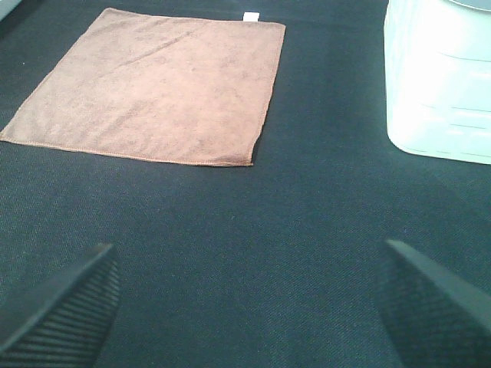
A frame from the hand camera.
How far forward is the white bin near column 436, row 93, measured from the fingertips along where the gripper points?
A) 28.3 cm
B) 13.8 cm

A) 28.3 cm

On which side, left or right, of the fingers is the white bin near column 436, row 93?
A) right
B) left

A) right

